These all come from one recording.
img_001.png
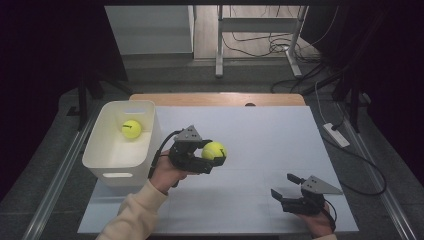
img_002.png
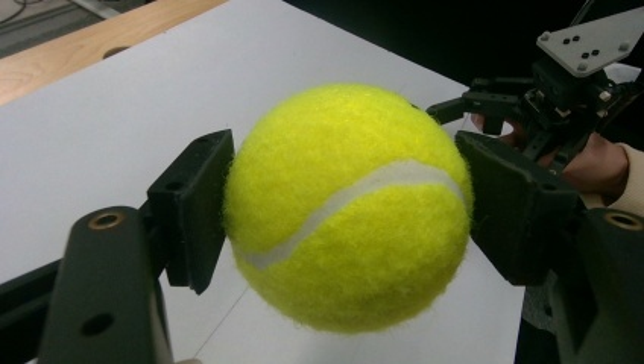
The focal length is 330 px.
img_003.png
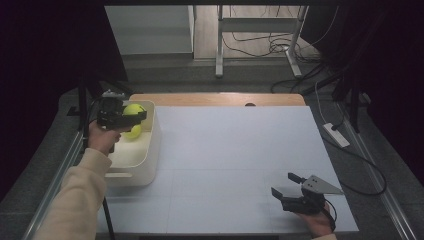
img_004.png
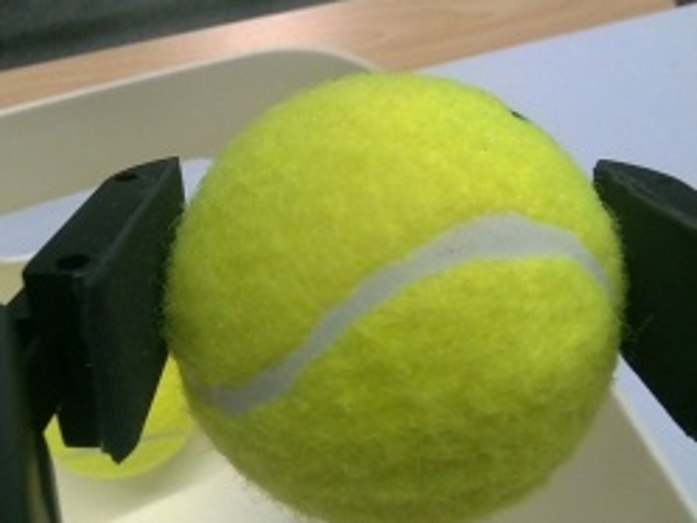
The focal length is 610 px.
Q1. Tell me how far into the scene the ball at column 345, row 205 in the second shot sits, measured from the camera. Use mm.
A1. 73 millimetres

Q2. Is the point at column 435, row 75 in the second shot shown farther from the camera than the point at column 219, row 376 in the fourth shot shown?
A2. yes

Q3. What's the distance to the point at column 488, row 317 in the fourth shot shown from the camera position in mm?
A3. 74 millimetres

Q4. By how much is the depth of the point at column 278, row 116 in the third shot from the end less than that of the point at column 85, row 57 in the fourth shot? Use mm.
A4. 308 millimetres

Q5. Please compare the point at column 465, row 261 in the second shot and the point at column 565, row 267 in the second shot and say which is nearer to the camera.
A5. the point at column 565, row 267 in the second shot

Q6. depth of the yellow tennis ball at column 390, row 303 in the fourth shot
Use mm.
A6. 73 millimetres

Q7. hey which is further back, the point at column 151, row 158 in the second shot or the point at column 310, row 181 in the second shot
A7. the point at column 151, row 158 in the second shot

